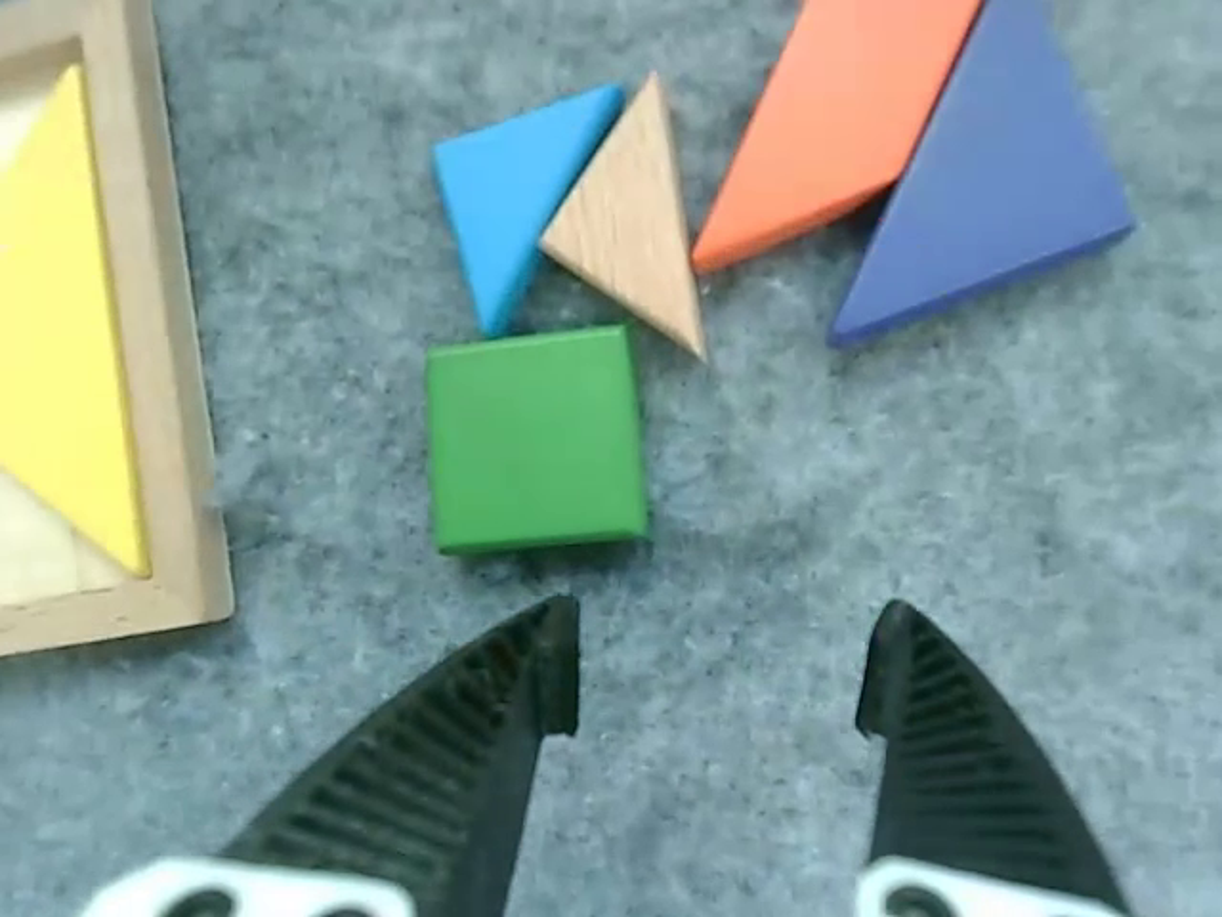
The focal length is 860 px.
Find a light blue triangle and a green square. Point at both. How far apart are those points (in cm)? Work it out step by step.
Light blue triangle: at (506, 191), depth ≈ 14.3 cm
Green square: at (537, 436), depth ≈ 14.0 cm
Difference across the image ≈ 4.1 cm
Depth difference = 14.3 - 14.0 = 0.3 cm
Total distance = √(difference across the image² + depth difference²) = √(4.1² + 0.3²) = 4.1 cm
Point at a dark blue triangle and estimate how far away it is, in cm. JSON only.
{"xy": [993, 182], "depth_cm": 12.8}
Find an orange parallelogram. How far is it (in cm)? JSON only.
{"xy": [841, 125], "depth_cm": 13.3}
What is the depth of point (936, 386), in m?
0.138
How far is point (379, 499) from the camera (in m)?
0.154
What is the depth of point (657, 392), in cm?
14.6
